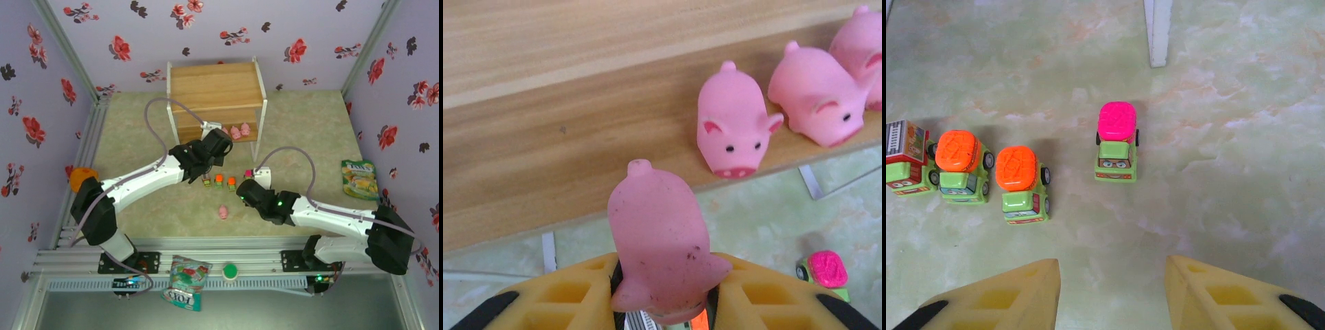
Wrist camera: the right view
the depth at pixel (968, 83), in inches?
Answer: 9.6
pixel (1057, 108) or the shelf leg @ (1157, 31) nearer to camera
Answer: shelf leg @ (1157, 31)
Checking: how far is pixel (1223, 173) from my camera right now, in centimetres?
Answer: 18.9
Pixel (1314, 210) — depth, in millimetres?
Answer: 174
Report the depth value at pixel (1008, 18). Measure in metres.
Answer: 0.264
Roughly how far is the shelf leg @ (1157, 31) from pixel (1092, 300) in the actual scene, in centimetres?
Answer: 18.5
